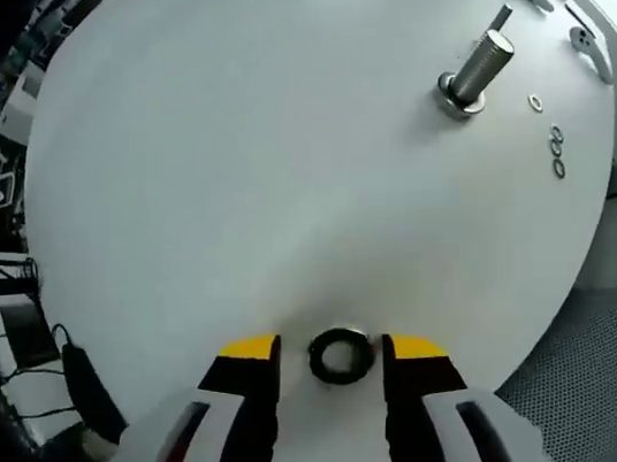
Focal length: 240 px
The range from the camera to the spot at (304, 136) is 135 millimeters.
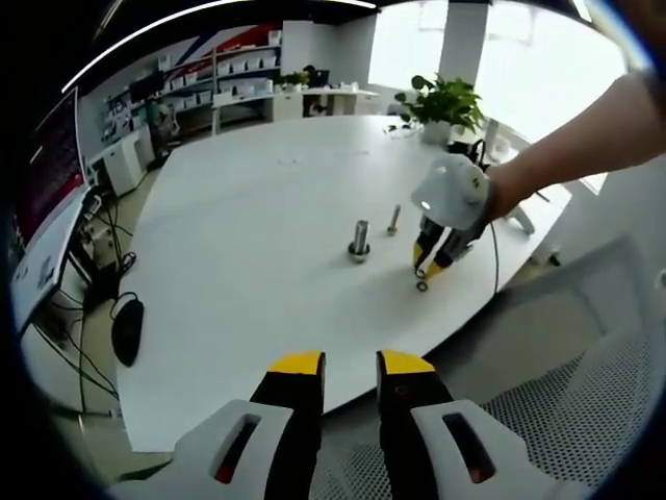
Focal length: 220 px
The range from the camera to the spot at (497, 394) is 199 millimeters.
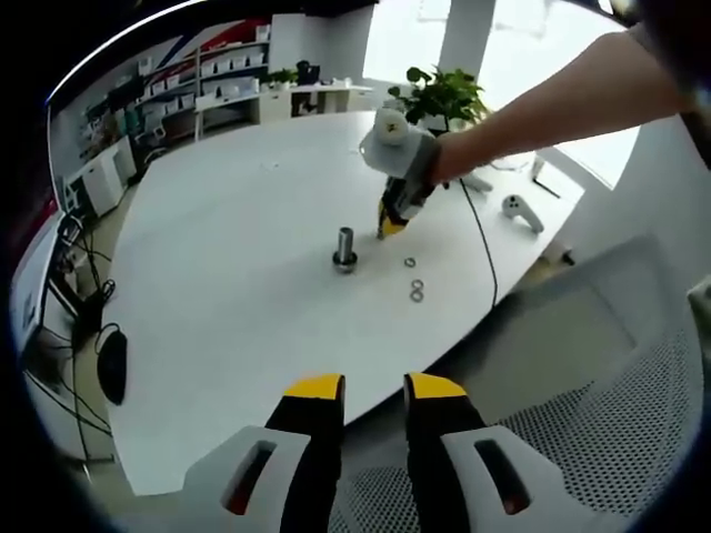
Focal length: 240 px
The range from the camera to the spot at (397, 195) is 343 millimeters.
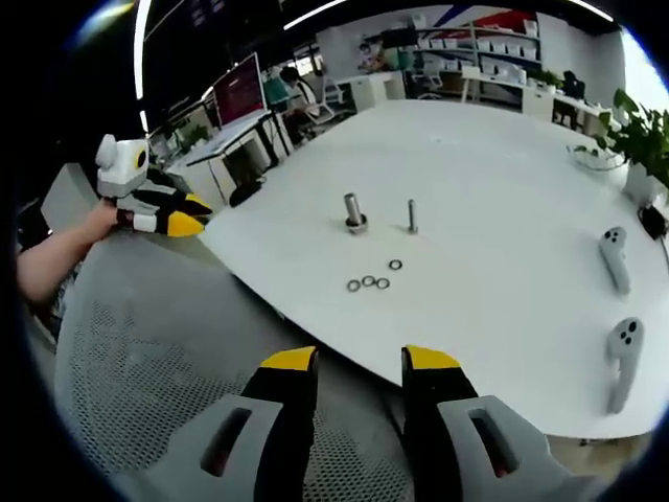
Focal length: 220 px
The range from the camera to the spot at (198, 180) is 1782 millimeters.
